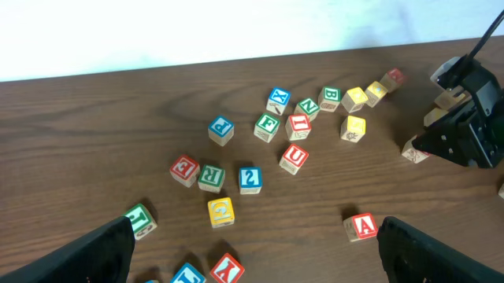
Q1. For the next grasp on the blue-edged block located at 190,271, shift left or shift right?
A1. Left

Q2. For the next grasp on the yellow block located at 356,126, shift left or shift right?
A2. Right

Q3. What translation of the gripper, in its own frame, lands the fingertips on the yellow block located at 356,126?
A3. 16.5 cm right, then 8.7 cm down, then 31.2 cm forward

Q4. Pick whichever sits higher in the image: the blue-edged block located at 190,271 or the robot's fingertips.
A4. The robot's fingertips

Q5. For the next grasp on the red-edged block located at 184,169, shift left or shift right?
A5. Left

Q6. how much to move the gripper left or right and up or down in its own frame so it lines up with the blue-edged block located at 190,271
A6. 7.3 cm left, then 19.1 cm down

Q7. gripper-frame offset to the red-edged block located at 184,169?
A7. 9.5 cm left, then 11.6 cm down, then 22.7 cm forward

